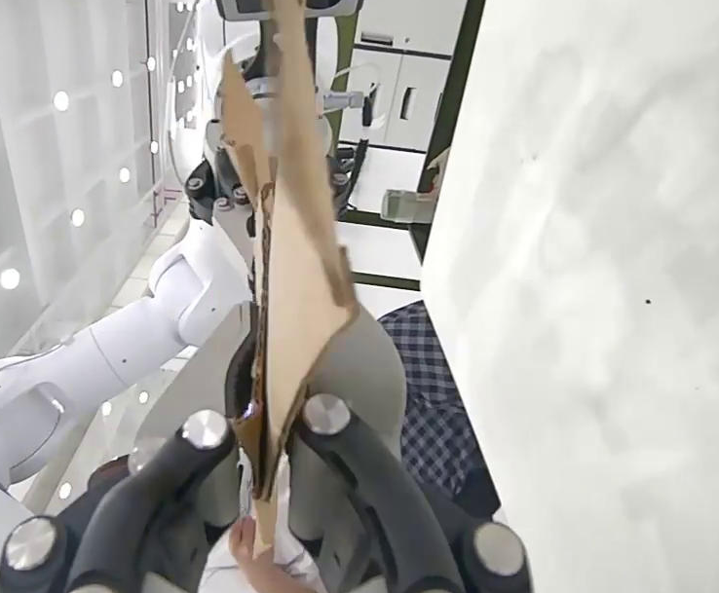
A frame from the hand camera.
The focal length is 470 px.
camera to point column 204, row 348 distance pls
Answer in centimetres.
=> Approximately 10.6 cm.
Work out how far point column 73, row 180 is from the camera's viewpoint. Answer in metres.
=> About 4.775 m from the camera.
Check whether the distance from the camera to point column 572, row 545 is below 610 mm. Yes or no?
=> Yes
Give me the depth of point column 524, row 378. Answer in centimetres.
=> That's 39.1 cm.
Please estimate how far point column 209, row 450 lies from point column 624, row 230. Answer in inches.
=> Close to 11.4 in.
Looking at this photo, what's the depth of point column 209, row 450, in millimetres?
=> That's 78 mm.
